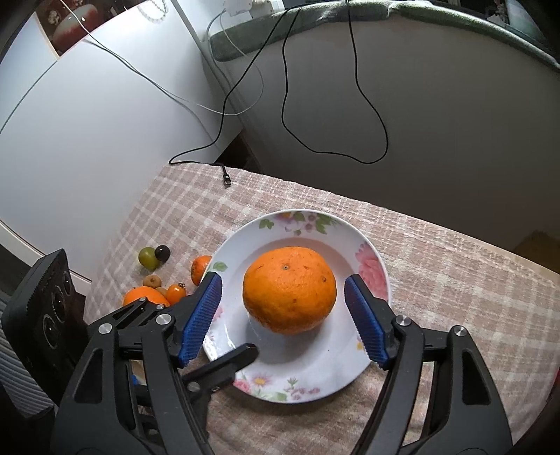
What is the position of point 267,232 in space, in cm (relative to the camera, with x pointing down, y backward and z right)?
(1.2, -22.3, -1.4)

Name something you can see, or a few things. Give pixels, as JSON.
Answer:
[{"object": "flowered plate", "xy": [364, 359]}]

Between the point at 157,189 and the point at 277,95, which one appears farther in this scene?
the point at 277,95

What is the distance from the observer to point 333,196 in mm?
252

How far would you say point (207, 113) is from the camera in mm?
521

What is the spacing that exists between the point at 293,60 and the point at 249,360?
484 millimetres

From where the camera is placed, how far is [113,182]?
36.4 centimetres

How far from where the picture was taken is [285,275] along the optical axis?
0.486ft

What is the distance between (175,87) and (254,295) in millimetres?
525

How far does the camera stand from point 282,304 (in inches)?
5.39

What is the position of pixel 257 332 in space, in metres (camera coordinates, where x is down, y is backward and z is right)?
(0.109, -0.190, -0.024)

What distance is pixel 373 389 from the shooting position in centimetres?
13.1

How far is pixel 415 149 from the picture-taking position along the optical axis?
1.305ft

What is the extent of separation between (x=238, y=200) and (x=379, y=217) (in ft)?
0.614

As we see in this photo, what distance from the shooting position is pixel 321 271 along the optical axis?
0.154 metres

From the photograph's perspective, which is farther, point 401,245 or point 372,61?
point 372,61

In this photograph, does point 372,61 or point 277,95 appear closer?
point 372,61

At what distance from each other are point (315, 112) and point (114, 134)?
0.462 meters
